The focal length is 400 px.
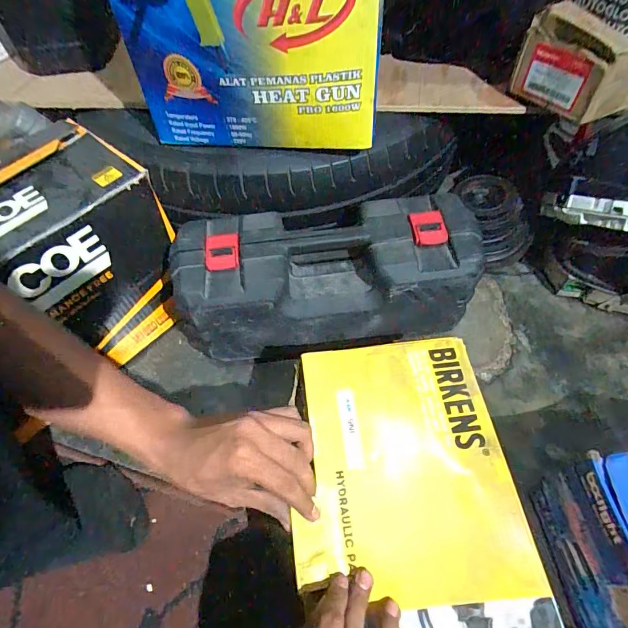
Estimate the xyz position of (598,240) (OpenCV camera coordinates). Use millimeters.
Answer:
(351, -91, 495)

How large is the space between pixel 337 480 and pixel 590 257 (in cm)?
43.0

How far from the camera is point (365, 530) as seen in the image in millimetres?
344

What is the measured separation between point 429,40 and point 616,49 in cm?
23.6

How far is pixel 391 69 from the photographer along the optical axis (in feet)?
1.814

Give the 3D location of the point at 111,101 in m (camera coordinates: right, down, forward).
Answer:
(-0.270, -0.283, 0.534)

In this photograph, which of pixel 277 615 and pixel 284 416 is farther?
pixel 277 615

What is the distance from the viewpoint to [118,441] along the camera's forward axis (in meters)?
0.332

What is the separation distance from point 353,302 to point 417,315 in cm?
8.6

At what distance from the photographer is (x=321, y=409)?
0.388 m

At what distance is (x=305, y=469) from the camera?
33.7 centimetres

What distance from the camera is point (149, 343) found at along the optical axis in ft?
1.881

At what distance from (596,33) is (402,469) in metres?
0.468

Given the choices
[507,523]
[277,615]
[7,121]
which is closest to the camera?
[507,523]

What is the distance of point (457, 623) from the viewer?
0.308 metres

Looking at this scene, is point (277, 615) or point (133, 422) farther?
point (277, 615)

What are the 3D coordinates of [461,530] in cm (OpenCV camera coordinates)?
(12.3, 18.1, 33.7)

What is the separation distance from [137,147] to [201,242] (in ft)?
0.530

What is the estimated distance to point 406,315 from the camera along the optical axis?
48.6 cm

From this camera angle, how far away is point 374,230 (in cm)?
45.4

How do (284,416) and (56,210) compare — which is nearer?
(284,416)

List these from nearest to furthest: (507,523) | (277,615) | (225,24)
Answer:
(507,523)
(225,24)
(277,615)

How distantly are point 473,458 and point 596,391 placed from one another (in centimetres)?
25.8
